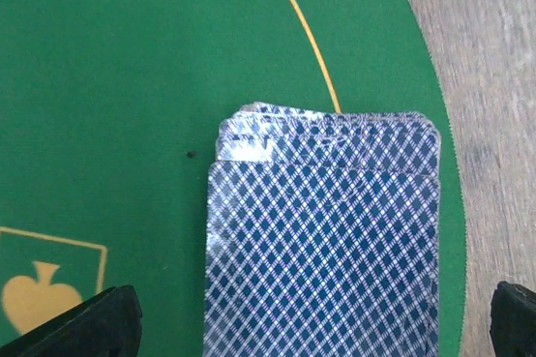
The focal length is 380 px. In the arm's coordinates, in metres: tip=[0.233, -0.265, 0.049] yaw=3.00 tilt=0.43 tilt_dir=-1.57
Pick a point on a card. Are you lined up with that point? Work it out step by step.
Card: at (321, 252)
Spot straight below the gripper: (316, 303)
Error right in the picture ≈ 0.001 m
Error up in the picture ≈ 0.013 m
Picture right, in the arm's axes = (cos(yaw), sin(yaw)) = (cos(3.00), sin(3.00)) = (-0.990, 0.141)
Picture up, in the arm's axes = (-sin(yaw), cos(yaw)) = (-0.141, -0.990)
Move = error right × picture right + error up × picture up = 0.001 × (-0.990, 0.141) + 0.013 × (-0.141, -0.990) = (-0.003, -0.013) m
New position = tip + move = (0.233, -0.265) + (-0.003, -0.013) = (0.230, -0.278) m
Distance to move = √((-0.003)² + (-0.013)²) = 0.013 m
Lined up (within 0.02 m)? 0.013 < 0.02, so yes
